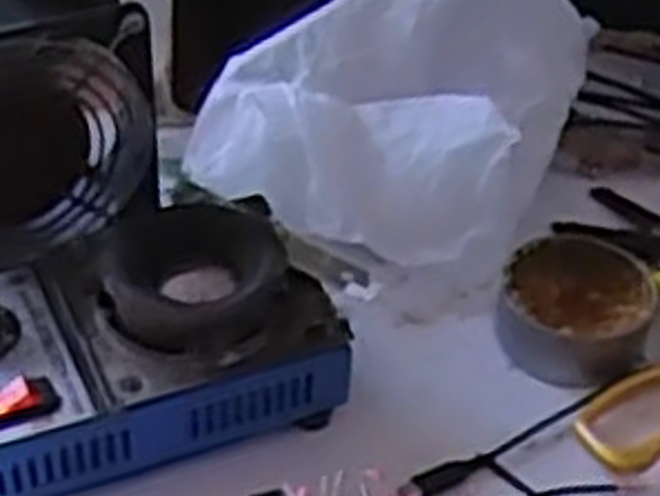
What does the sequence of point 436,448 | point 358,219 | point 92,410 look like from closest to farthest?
point 92,410
point 436,448
point 358,219

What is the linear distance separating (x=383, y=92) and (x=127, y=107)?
0.113 m

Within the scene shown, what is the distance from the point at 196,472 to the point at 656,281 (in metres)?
0.208

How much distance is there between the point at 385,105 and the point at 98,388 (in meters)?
0.192

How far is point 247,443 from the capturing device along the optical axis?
0.525m

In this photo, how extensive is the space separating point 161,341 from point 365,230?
122 millimetres

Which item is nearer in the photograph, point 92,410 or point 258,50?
point 92,410

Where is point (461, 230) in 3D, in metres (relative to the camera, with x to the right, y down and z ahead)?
(0.055, -0.007, 0.571)

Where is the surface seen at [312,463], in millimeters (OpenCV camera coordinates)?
(-7, 82, 524)

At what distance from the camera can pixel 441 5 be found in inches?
23.26

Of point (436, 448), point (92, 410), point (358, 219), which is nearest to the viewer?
point (92, 410)

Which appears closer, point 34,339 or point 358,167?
point 34,339

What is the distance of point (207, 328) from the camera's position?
0.508 m

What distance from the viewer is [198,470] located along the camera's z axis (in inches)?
20.42

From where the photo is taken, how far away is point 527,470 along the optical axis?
51.2cm

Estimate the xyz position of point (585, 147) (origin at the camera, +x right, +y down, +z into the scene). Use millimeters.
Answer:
(120, -47, 644)

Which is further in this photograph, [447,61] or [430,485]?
[447,61]

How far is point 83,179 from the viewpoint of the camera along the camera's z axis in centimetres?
57.1

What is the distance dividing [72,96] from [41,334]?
10.9 cm

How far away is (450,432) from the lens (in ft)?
1.745

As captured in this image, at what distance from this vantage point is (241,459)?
521 mm

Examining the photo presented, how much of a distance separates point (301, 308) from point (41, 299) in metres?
0.097

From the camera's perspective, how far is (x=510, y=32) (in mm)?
591
